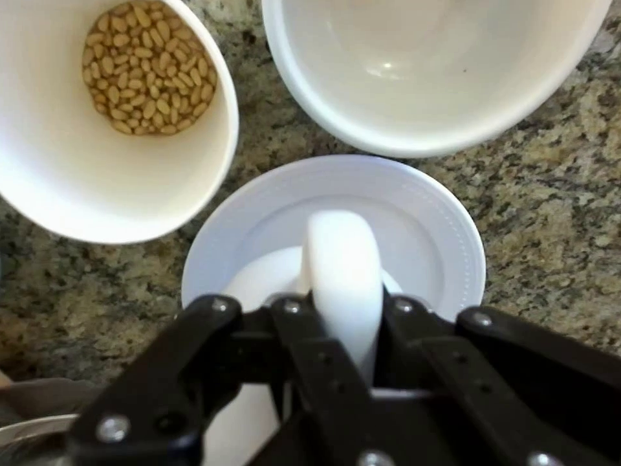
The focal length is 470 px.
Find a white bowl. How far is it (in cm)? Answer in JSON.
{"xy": [386, 109], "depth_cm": 21.7}
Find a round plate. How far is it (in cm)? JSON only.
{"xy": [438, 239], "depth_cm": 28.1}
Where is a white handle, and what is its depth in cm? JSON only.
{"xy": [345, 252], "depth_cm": 14.0}
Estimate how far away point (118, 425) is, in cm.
8.5
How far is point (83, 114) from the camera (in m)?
0.22
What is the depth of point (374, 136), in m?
0.20
